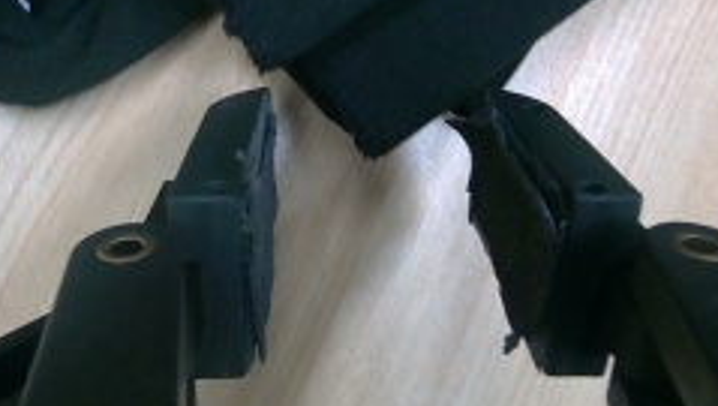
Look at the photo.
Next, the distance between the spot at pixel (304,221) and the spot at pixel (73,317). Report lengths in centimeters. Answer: approximately 5.8 cm
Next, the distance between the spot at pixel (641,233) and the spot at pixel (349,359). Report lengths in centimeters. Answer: approximately 6.2 cm
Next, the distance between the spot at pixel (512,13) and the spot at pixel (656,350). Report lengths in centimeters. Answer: approximately 5.4 cm
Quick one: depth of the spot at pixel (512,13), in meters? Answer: approximately 0.101 m
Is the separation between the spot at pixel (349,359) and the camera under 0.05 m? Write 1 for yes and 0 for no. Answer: 0
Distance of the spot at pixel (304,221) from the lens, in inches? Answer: approximately 4.6 in
